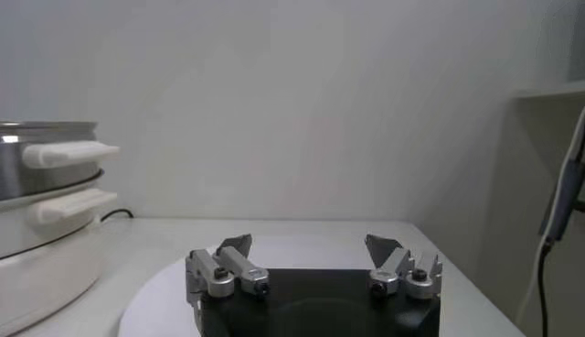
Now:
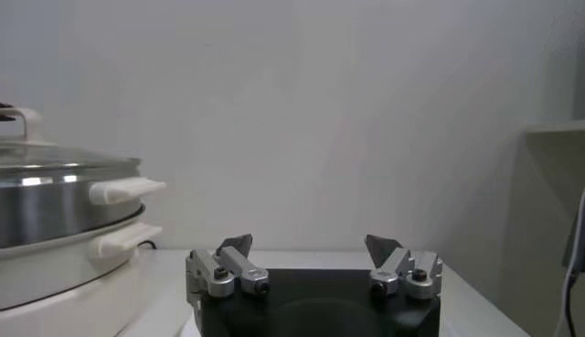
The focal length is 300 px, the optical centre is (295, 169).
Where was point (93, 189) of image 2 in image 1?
[27, 151]
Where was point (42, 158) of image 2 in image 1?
out of view
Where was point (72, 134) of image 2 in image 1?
[39, 99]
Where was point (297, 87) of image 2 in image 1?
[273, 49]
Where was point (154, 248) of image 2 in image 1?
[131, 217]
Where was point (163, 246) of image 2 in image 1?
[138, 215]
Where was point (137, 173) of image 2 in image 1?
[92, 137]
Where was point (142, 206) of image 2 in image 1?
[100, 171]
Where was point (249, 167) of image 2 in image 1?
[224, 134]
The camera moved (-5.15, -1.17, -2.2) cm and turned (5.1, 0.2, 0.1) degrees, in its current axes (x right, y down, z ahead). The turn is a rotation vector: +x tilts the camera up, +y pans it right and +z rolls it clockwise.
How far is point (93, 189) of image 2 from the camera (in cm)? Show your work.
In image 1: (27, 151)
Lens distortion: small
Corrected for the turn = (27, 151) rotated by (-5.1, -0.2, -0.1) degrees = (25, 178)
Parallax in x = 25 - 93 = -68 px
Pixels from centre = 25 - 295 = -270 px
Depth = (focal length * move right - pixels from centre * move ahead) / parallax = (300 * (-5.15) - (-270) * (-2.2)) / (-68) = (-1545 - 594) / (-68) = -2139 / (-68) = 31.5 cm
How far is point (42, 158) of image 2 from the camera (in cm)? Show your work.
In image 1: out of view, so can't triangulate
Depth by eye ≈ 30.0 cm
